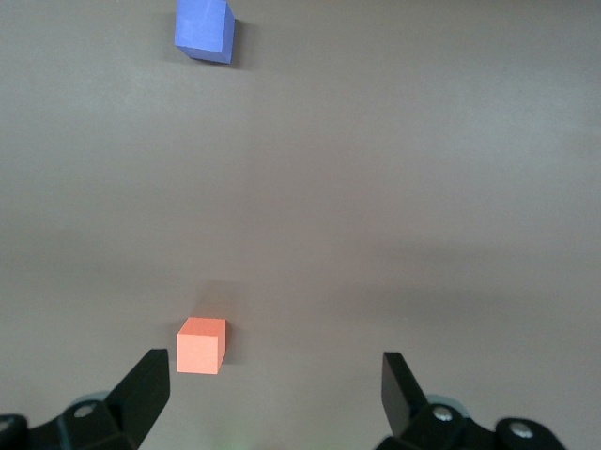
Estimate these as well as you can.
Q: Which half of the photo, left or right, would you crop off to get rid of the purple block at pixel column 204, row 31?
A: Left
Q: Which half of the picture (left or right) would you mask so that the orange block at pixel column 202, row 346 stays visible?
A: Right
